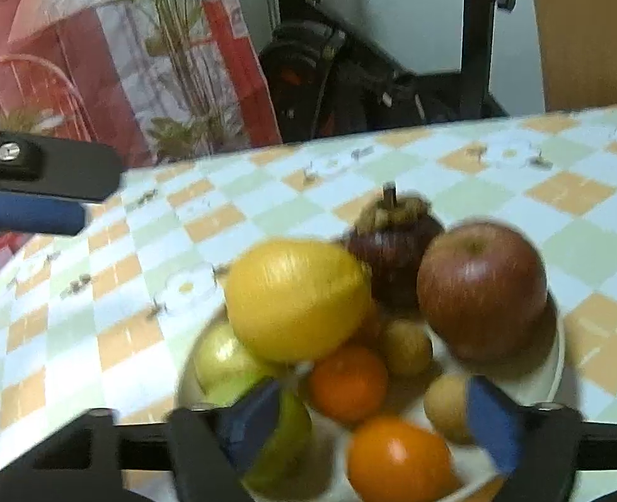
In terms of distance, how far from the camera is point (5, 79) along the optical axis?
0.816m

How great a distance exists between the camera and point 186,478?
6.7cm

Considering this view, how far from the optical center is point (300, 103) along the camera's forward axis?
1.346 metres

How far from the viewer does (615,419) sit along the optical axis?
163 mm

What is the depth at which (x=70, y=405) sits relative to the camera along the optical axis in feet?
0.947

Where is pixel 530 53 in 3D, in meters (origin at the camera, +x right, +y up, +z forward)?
(0.561, 0.525, 1.053)

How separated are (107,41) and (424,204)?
3.291 ft

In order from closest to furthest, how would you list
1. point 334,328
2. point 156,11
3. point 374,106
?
point 334,328 → point 156,11 → point 374,106

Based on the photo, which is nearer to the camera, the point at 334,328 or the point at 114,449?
the point at 114,449

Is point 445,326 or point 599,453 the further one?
point 445,326

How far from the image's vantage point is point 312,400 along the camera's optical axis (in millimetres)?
211

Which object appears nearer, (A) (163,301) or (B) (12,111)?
(A) (163,301)

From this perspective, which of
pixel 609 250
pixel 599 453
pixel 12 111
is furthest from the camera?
pixel 12 111

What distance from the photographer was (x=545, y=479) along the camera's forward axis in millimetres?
61

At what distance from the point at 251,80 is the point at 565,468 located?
1.299m

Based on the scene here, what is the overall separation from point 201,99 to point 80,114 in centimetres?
33.0

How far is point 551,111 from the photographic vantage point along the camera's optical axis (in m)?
0.557

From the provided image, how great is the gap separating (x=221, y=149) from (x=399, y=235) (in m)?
1.070

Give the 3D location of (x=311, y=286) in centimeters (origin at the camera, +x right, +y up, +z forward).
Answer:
(0.1, -1.4, 18.7)

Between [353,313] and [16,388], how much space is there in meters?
0.307

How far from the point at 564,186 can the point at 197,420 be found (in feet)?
1.083

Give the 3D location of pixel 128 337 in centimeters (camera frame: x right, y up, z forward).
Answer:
(-13.8, -6.4, 33.4)

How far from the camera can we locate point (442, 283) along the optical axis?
19.5 cm
